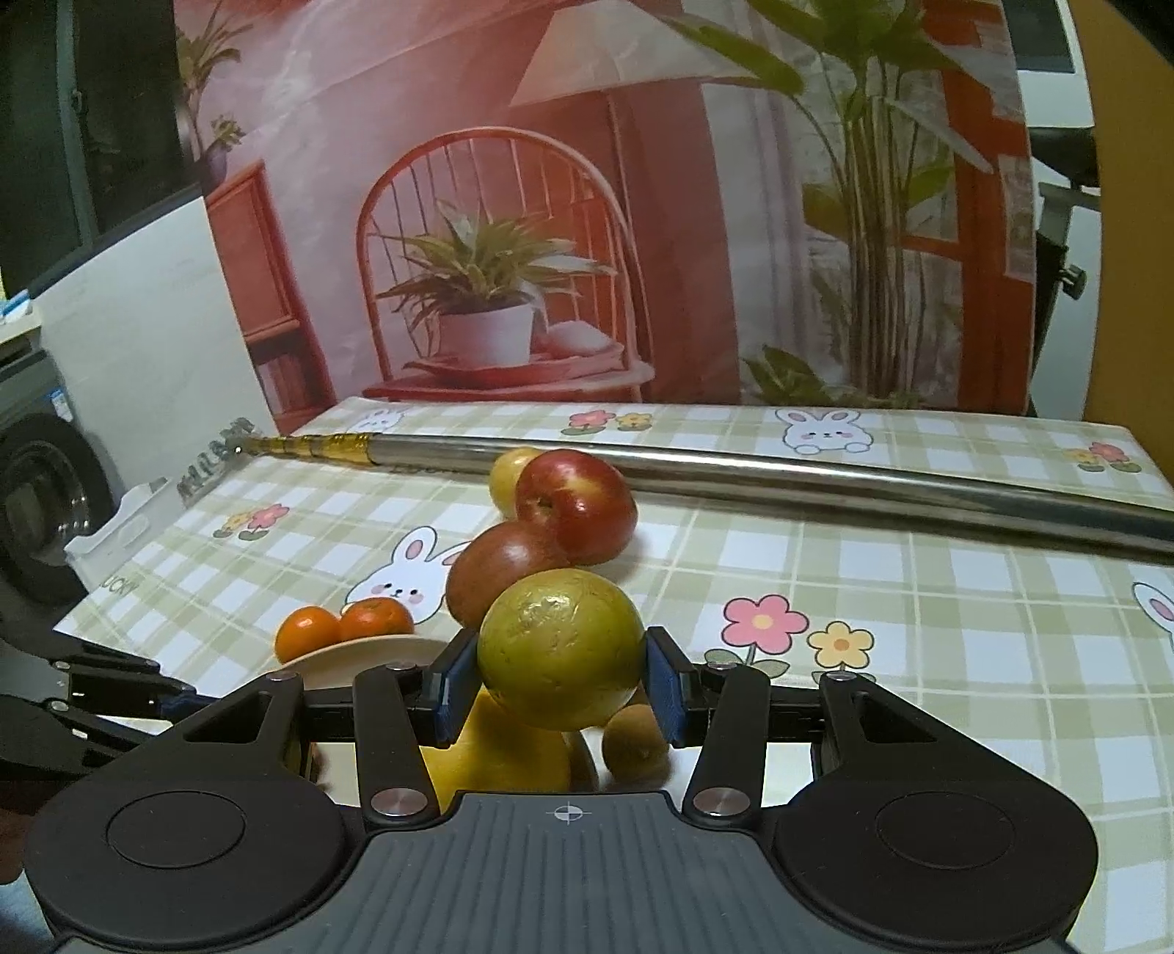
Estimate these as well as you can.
I want the one farther from the camera, the dark red apple near (572, 494) or the round yellow-green fruit near (560, 647). Format: JSON
Answer: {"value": "dark red apple"}
Looking at the picture, what's the actual width of the round yellow-green fruit near (560, 647) in mm? Roughly is fine. Format: JSON
Answer: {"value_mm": 41}
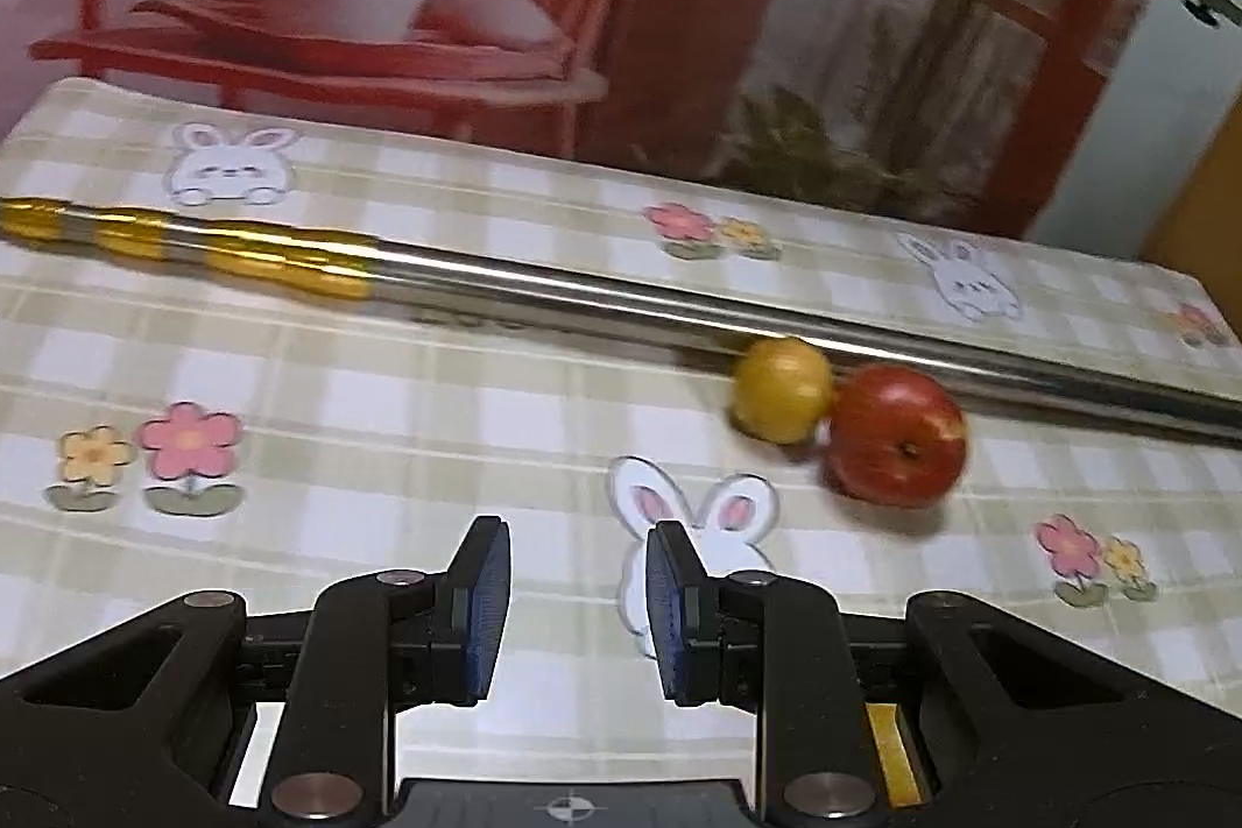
Looking at the picture, what's the actual width of the small yellow fruit in mm? Roughly is fine. Format: JSON
Answer: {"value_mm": 44}
